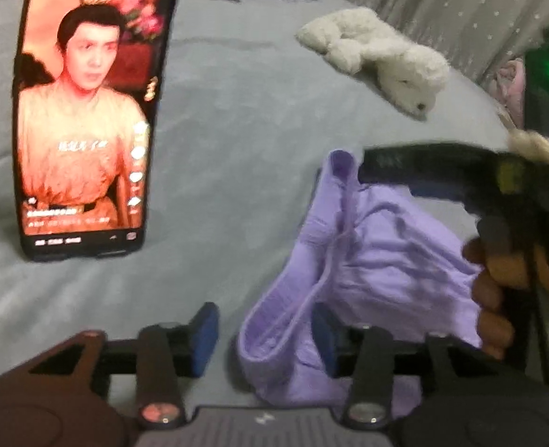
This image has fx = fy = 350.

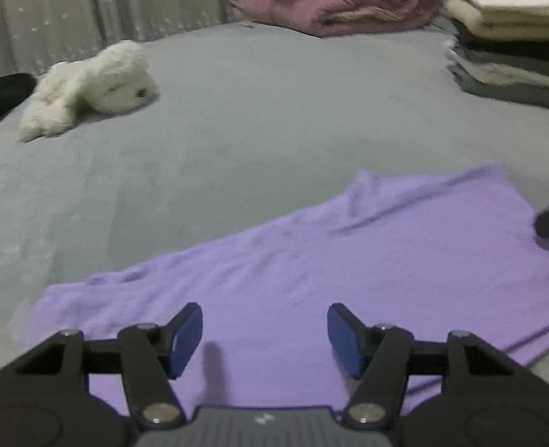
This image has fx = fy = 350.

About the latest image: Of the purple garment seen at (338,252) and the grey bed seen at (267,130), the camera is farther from the grey bed.
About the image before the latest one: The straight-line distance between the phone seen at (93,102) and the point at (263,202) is 6 in.
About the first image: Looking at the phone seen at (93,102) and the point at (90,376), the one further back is the phone seen at (93,102).
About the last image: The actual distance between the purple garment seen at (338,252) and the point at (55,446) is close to 8 in.
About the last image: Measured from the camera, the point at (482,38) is 17 in away.
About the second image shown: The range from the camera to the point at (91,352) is 3 in.
